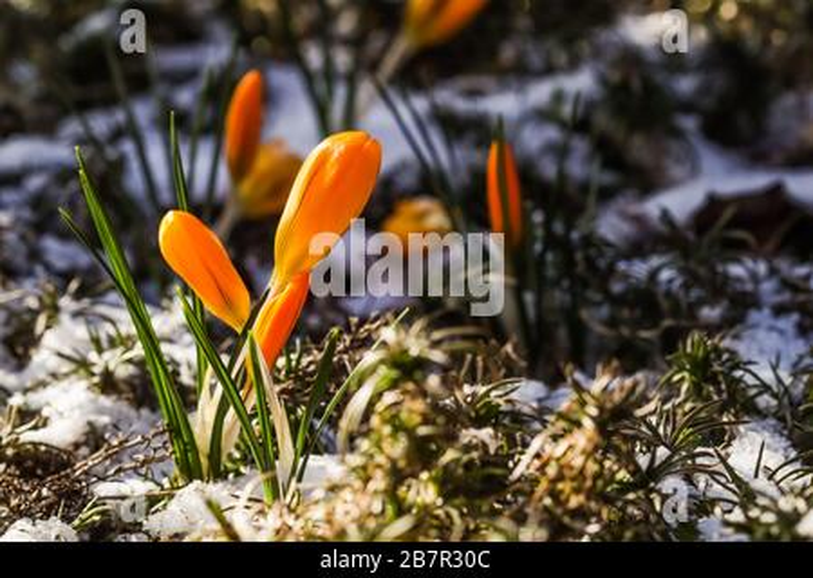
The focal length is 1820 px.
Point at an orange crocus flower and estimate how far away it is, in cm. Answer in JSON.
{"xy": [324, 201], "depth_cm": 36.4}
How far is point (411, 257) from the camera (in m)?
0.541
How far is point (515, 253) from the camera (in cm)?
47.7
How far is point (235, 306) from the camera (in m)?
0.375
